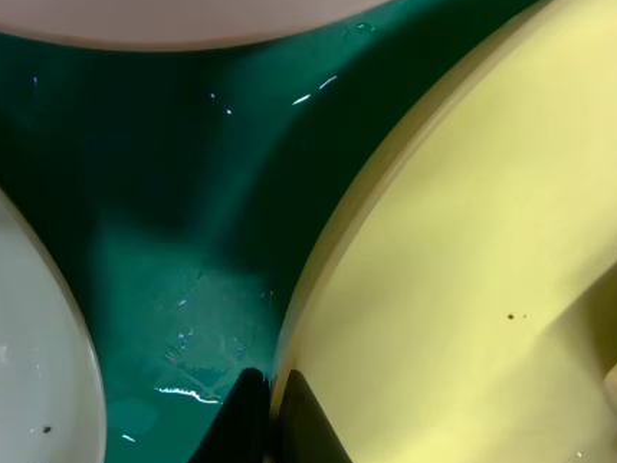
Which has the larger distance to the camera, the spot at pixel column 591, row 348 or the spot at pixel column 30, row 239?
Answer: spot at pixel column 591, row 348
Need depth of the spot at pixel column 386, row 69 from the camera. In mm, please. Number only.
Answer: 103
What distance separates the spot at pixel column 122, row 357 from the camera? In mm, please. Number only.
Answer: 118
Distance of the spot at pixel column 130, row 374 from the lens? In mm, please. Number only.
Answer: 120
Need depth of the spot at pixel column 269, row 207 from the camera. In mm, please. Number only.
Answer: 109
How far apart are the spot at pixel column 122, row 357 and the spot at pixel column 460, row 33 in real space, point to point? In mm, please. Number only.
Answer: 112
